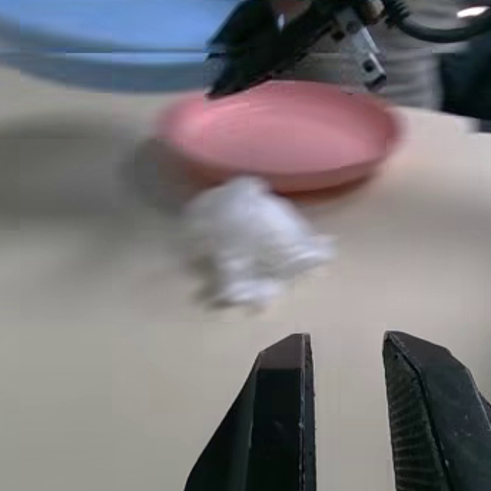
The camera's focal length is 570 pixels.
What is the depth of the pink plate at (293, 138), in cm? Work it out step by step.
Actual size ~ 18.0 cm
Edges: (161, 138), (398, 138)
Size in the image = 398 - 161 = 237 px
Depth = focal length * actual size / size in the image = 570 * 18.0 / 237 = 43.3 cm
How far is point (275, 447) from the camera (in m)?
0.066
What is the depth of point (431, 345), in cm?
8.4
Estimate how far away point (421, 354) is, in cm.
8.1
